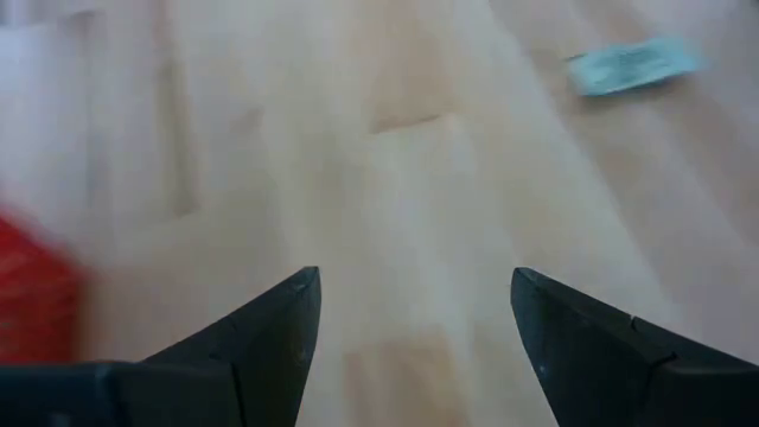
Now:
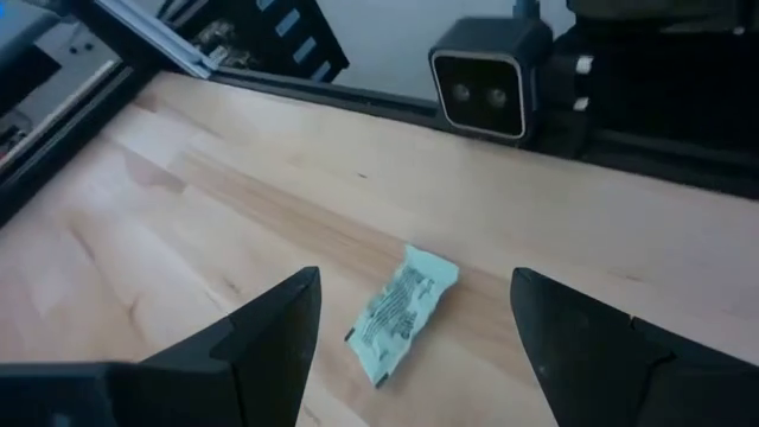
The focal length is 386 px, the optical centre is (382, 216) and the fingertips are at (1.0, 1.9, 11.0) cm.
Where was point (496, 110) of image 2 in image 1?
out of view
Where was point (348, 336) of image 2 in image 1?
[574, 57]
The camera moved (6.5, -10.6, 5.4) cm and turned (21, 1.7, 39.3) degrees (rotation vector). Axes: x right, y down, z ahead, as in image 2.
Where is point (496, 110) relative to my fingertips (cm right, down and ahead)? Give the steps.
Same point in image 1: out of view, so can't triangulate
Depth ~ 17.4 cm
Right of the camera = (x - centre x) * depth / focal length = (496 - 382) * 17.4 / 386 = 5.1 cm
Down from the camera = (y - centre y) * depth / focal length = (110 - 216) * 17.4 / 386 = -4.8 cm
From the fingertips = (right, down, depth) - fingertips = (5.1, -4.8, 17.4) - (1.0, 1.9, 11.0) = (4.1, -6.7, 6.4) cm
Would the fingertips close on that exact spot? no
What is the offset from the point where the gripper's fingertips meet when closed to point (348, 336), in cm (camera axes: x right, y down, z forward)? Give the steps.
Same point in image 1: (574, 57)
Lens distortion: small
Without the rotation = (574, 57) rotated by (-21, -1.7, -39.3) degrees = (457, 129)
Shift in y = 129 - 336 = -207 px
Pixels from centre = 129 - 216 = -87 px
Depth = (focal length * move down - pixels from centre * move ahead) / shift = (386 * (-10.6) - (-87) * 5.4) / (-207) = (-4091.6 - (-469.8)) / (-207) = -3621.8 / (-207) = 17.5 cm
Right of the camera = (x - centre x) * depth / focal length = (348 - 382) * 17.5 / 386 = -1.5 cm
Down from the camera = (y - centre y) * depth / focal length = (336 - 216) * 17.5 / 386 = 5.4 cm
From the fingertips = (right, down, depth) - fingertips = (-1.5, 5.4, 17.5) - (1.0, 1.9, 11.0) = (-2.5, 3.5, 6.5) cm
Would the fingertips close on that exact spot? no
